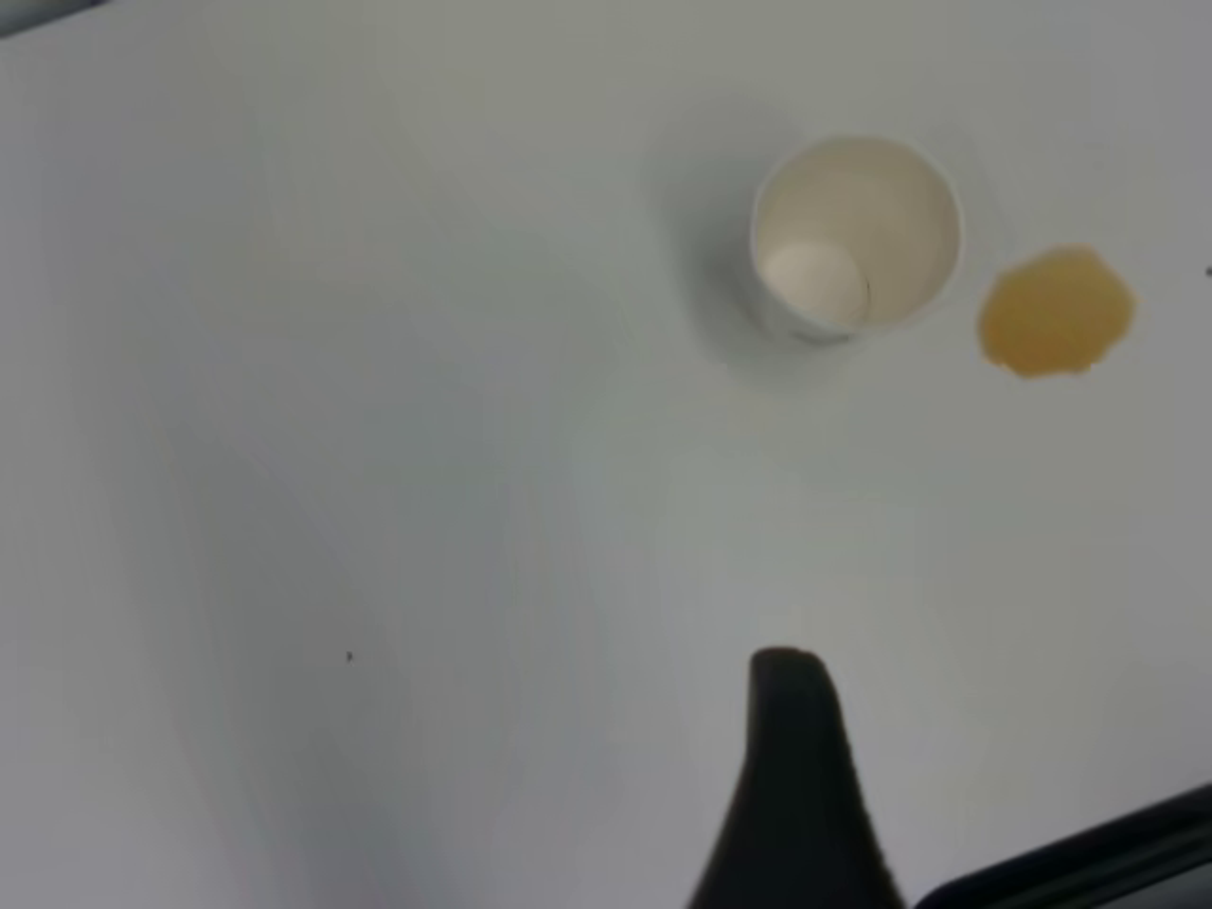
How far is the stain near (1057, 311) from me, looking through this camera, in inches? 23.9 in
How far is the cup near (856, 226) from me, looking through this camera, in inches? 23.5 in
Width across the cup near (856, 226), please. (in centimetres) 10.5 cm
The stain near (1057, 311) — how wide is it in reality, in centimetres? 8.2 cm
